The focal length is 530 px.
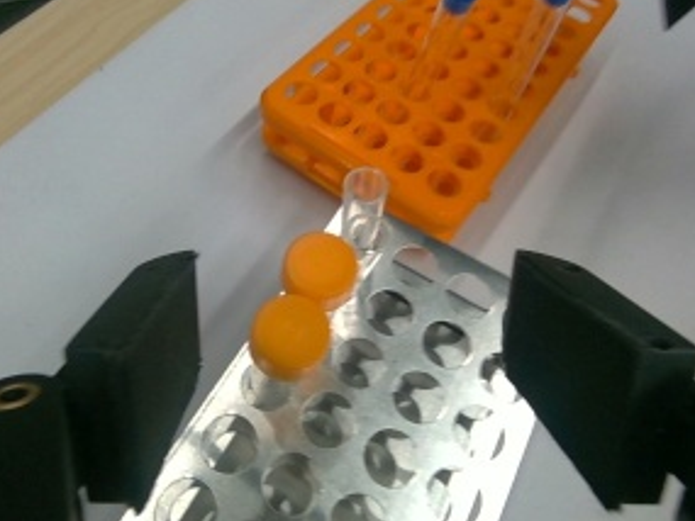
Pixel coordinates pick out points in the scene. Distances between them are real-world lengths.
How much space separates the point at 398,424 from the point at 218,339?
0.377 ft

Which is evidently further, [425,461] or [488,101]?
[488,101]

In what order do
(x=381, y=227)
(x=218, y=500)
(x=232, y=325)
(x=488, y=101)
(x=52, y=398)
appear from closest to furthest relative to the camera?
(x=52, y=398)
(x=218, y=500)
(x=381, y=227)
(x=232, y=325)
(x=488, y=101)

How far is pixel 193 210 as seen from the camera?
0.960 ft

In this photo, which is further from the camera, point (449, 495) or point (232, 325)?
point (232, 325)

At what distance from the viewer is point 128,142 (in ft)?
1.01

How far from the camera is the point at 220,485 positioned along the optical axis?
16.3cm

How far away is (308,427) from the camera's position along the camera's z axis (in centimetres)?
17.6

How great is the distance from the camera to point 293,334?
0.438 ft

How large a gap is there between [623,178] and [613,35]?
0.14 m

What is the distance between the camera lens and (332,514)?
16.5 centimetres

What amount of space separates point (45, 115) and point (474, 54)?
0.854ft

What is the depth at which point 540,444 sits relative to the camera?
0.864 ft

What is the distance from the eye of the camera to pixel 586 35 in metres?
0.34

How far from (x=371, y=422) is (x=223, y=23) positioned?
307 mm

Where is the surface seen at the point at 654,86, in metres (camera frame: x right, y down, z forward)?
(0.222, -0.127, 0.400)

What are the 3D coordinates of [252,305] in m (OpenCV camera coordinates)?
(-0.050, 0.023, 0.272)

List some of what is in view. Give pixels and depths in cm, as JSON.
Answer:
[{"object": "metal rack", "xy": [374, 446], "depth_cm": 17.7}]
